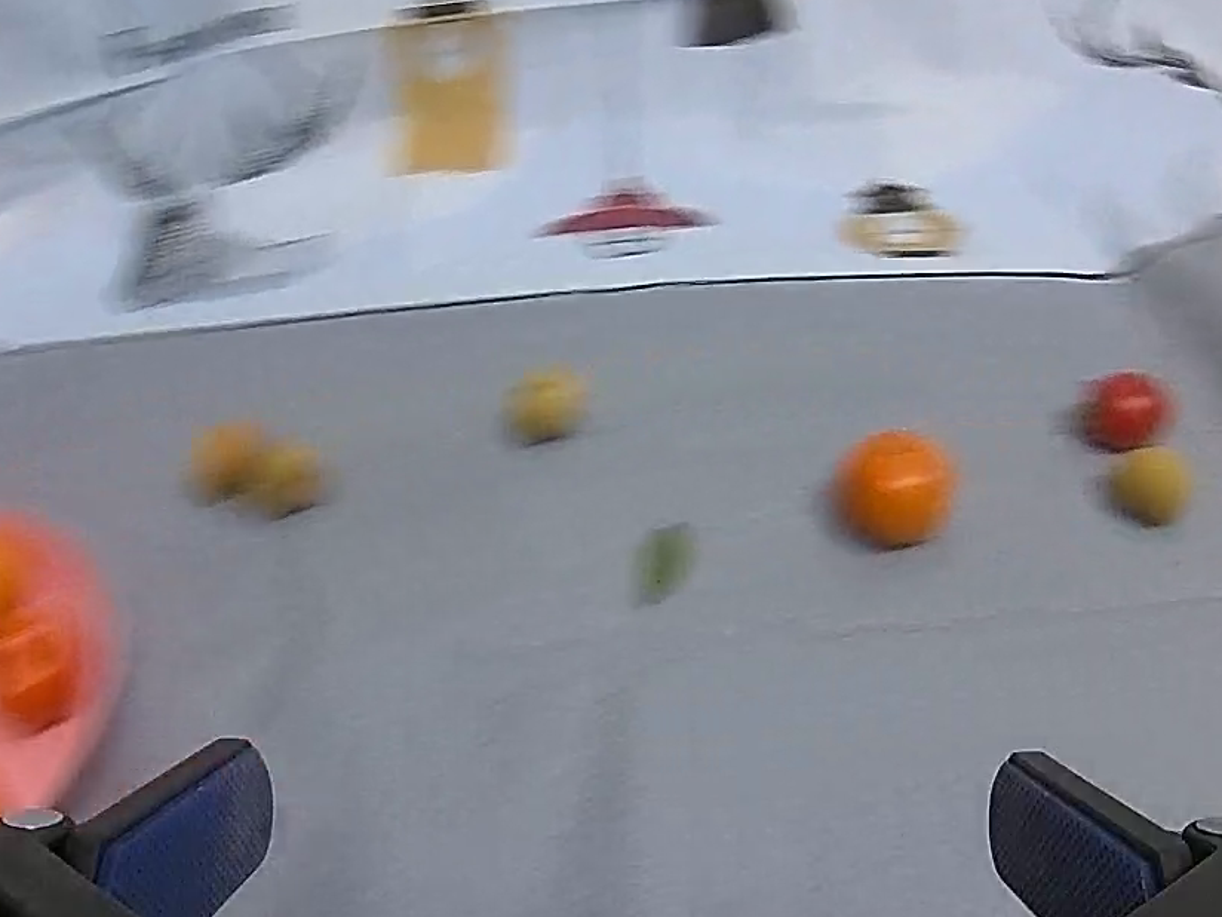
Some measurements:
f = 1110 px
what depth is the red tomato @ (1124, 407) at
39.6 cm

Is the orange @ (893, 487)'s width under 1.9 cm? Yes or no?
no

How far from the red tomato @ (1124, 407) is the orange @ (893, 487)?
11.0 cm

